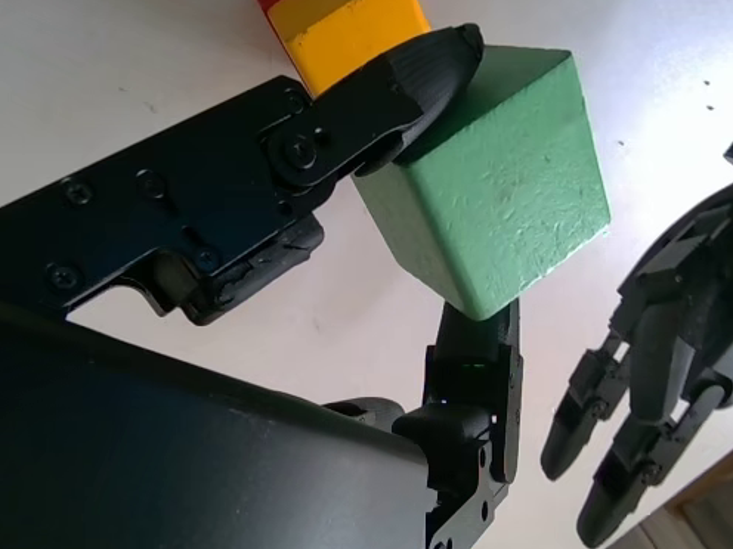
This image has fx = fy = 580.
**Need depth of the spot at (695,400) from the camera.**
Roughly 0.281 meters

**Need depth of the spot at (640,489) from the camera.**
Roughly 0.311 meters

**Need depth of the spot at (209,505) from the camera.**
Roughly 0.062 meters

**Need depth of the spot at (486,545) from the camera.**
Roughly 0.650 meters

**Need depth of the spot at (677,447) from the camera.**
Roughly 0.298 meters

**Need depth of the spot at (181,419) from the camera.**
Roughly 0.061 meters

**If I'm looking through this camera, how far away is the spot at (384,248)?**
Roughly 0.378 meters

